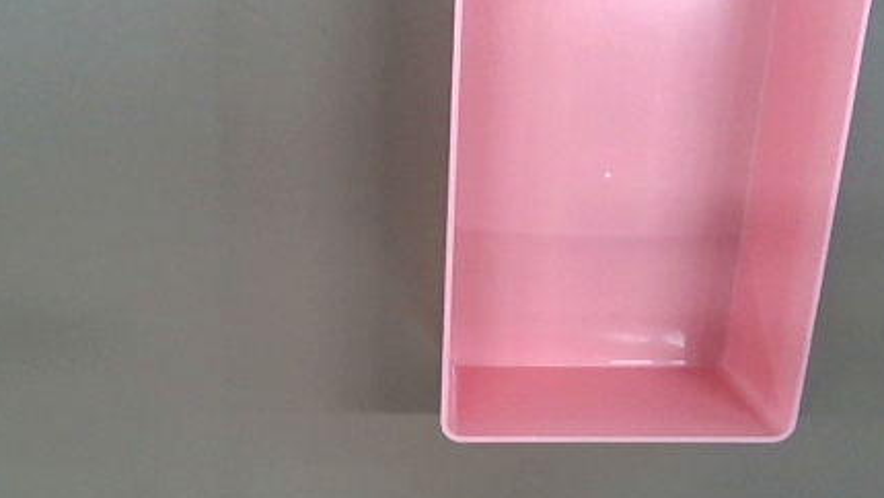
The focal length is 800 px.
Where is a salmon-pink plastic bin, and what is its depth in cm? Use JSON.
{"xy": [654, 198], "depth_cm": 58.8}
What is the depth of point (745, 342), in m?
0.597
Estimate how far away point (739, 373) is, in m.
0.602
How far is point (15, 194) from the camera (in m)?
0.571
